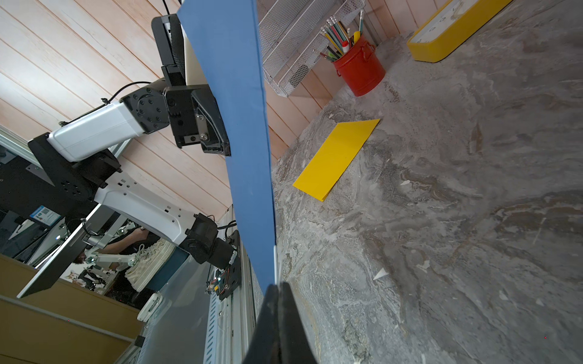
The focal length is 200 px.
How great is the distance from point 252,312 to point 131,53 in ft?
2.489

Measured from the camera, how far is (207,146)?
0.230 meters

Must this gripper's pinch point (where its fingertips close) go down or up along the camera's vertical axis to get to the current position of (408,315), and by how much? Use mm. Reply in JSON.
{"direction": "down", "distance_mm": 82}

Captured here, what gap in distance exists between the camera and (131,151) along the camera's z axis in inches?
28.80

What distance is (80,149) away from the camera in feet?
1.151

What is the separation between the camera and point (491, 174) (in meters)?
0.229

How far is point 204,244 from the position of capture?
47.7cm

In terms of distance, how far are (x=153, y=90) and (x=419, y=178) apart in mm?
392

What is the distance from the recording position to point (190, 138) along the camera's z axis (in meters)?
0.235

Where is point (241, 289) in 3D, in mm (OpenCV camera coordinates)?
(-86, 233, 462)

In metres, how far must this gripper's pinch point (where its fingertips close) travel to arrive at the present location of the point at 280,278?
0.320

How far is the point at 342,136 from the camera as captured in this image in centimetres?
51.5

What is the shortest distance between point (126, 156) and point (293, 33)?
689 mm

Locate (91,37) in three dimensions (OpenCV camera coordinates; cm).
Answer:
(-55.5, -39.1, 59.7)

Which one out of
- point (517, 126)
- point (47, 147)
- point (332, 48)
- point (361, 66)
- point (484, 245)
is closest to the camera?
point (484, 245)

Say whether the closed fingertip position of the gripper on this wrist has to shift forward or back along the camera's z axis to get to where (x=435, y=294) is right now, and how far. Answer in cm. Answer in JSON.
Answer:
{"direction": "forward", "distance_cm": 11.0}

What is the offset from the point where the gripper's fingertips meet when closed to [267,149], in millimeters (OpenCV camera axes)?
(-7, -65, 7)

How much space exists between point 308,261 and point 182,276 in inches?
25.97

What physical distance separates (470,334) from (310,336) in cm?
17.7

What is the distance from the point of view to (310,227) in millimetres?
409

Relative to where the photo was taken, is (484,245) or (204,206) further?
(204,206)

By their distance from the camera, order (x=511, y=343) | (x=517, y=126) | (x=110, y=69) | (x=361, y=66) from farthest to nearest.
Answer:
(x=110, y=69) > (x=361, y=66) > (x=517, y=126) > (x=511, y=343)

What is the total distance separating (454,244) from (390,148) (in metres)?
0.193

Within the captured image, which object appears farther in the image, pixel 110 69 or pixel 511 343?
pixel 110 69

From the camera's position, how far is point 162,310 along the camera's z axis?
74.7cm

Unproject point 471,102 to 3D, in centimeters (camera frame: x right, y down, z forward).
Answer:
(28.3, -10.6, 29.9)

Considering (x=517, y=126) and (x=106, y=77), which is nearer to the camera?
(x=517, y=126)
